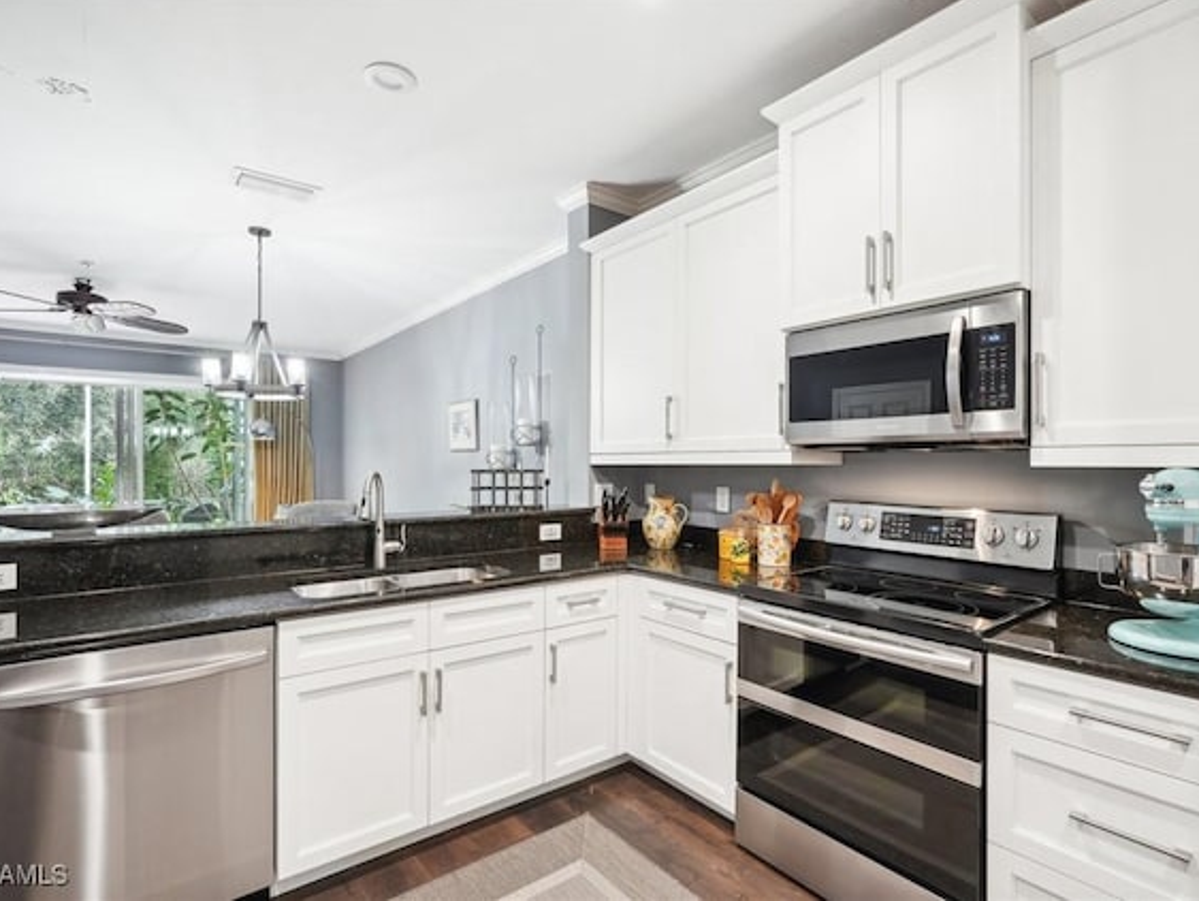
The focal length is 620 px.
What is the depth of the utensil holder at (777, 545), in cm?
235.5
